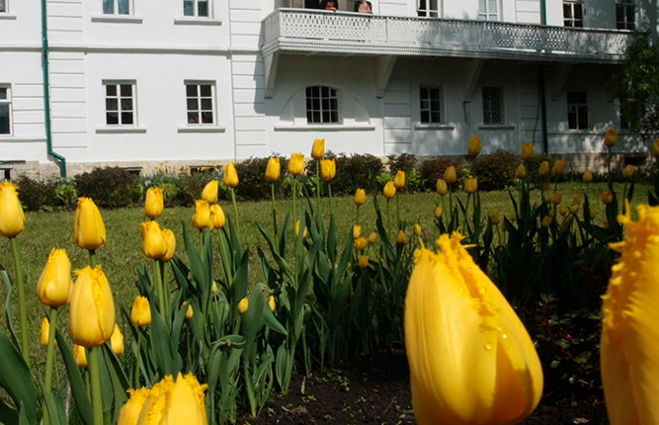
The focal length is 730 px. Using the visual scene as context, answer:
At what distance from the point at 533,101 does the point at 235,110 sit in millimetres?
8851

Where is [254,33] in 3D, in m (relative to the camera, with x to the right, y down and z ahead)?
(-1.88, -4.45, 18.07)

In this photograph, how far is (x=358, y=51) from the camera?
18186mm

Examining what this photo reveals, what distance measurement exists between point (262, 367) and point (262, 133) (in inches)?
613

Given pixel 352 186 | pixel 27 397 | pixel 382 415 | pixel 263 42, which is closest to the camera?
pixel 27 397

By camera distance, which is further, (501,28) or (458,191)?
(501,28)

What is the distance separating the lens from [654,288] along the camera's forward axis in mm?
445

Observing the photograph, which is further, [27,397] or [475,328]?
[27,397]

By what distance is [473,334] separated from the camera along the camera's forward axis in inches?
23.2

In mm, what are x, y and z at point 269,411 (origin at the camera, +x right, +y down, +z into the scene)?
(-234, 761, 2810)

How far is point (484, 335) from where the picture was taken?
1.94ft

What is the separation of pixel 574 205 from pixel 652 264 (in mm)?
2987

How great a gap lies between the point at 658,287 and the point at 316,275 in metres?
2.80

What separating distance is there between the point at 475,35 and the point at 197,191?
10219mm

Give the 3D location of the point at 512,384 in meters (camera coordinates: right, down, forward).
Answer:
(0.14, 0.14, 0.59)

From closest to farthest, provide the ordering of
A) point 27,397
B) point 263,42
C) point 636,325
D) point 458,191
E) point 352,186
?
point 636,325 → point 27,397 → point 458,191 → point 352,186 → point 263,42

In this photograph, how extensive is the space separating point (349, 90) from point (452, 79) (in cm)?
318

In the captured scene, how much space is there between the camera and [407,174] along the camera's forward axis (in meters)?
15.8

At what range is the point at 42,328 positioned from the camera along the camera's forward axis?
5.79ft

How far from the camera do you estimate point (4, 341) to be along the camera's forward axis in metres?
1.43

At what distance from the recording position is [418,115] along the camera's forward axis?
19988mm

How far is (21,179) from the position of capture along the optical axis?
530 inches

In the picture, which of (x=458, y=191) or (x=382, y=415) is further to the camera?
(x=458, y=191)
